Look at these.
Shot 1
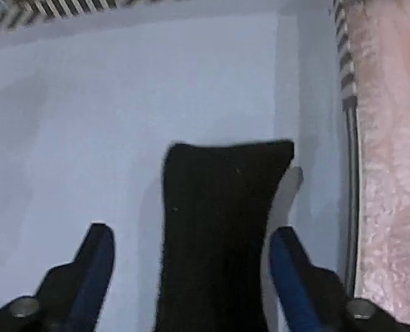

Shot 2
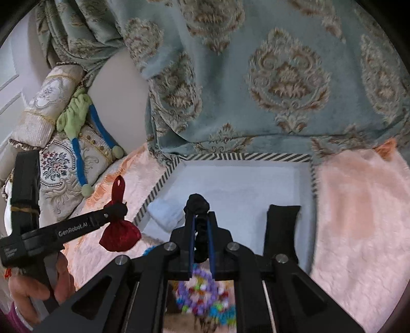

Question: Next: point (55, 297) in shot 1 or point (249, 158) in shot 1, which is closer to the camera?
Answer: point (55, 297) in shot 1

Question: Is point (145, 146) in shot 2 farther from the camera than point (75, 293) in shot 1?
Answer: yes

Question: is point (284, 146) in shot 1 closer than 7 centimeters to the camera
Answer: no

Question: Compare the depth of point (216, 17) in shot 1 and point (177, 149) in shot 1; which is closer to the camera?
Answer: point (177, 149) in shot 1

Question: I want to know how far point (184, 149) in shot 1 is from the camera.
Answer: approx. 15.9 centimeters

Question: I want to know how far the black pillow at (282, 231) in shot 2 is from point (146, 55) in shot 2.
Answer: approx. 55.5 centimeters

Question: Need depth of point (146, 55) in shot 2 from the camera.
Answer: approx. 36.1 centimeters

